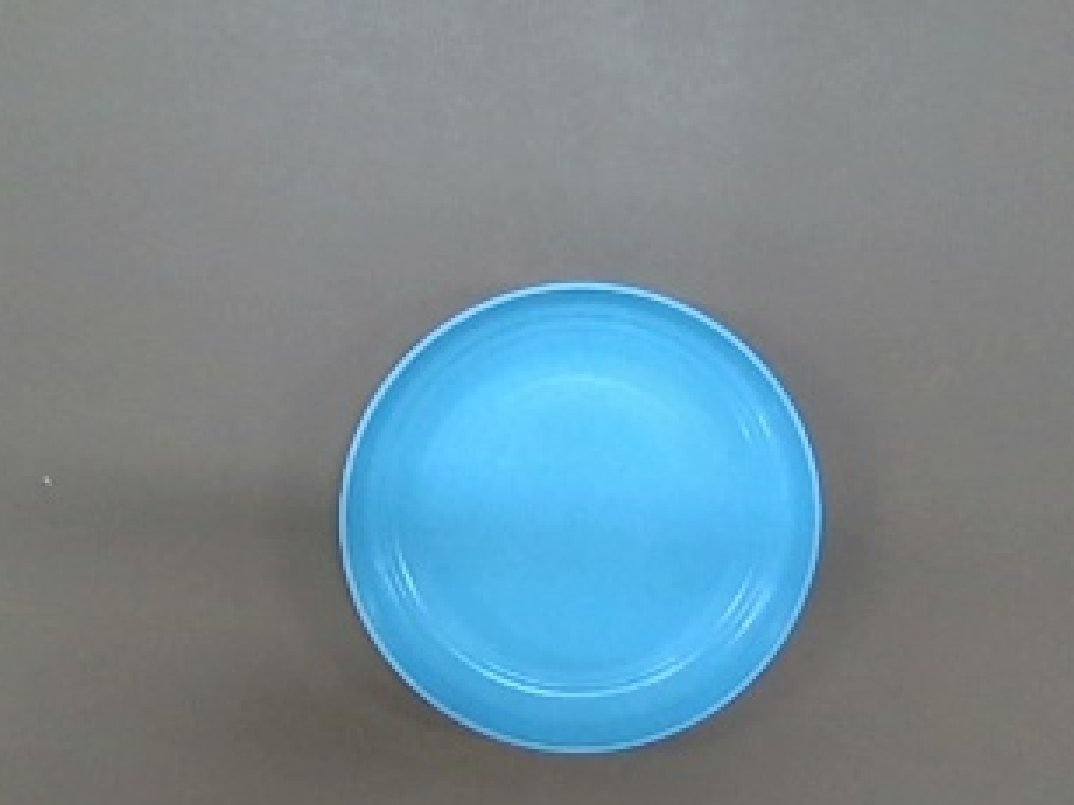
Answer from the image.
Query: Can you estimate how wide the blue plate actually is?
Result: approximately 0.197 metres
